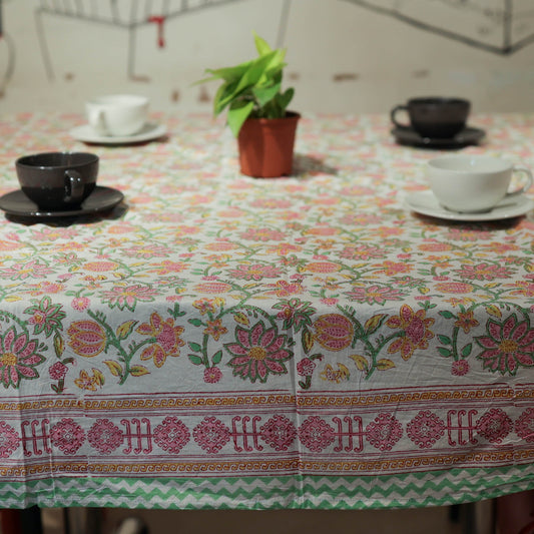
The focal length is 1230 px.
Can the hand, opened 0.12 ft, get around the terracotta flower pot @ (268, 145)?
no
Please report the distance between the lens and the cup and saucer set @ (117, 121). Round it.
6 ft
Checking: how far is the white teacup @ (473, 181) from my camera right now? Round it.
5 ft
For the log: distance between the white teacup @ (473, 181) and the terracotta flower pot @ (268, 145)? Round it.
1 ft
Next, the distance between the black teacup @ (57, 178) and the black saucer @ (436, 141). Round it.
2 ft
